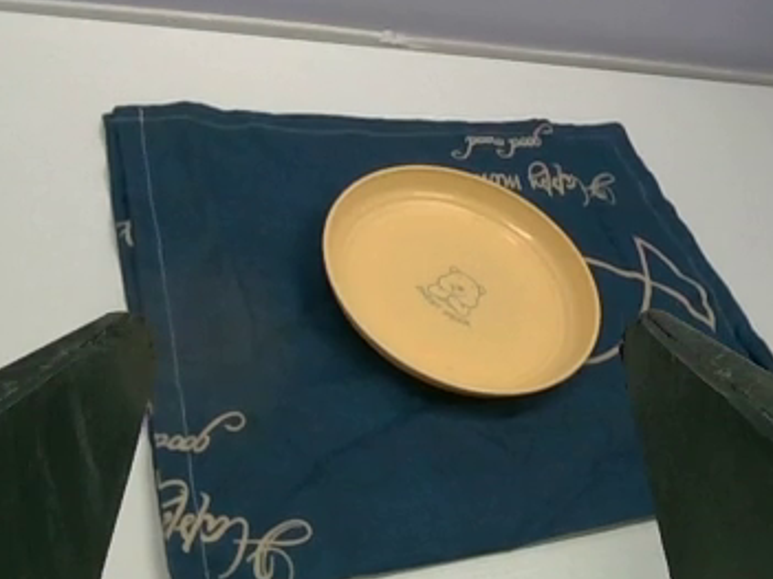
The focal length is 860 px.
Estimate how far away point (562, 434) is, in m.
0.54
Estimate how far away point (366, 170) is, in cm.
65.7
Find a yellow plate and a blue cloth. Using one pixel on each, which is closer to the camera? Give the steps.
Yellow plate: at (450, 271), depth ≈ 60.8 cm
Blue cloth: at (313, 467), depth ≈ 47.0 cm
Depths: 47.0 < 60.8
Closer: blue cloth
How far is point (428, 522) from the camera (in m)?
0.47
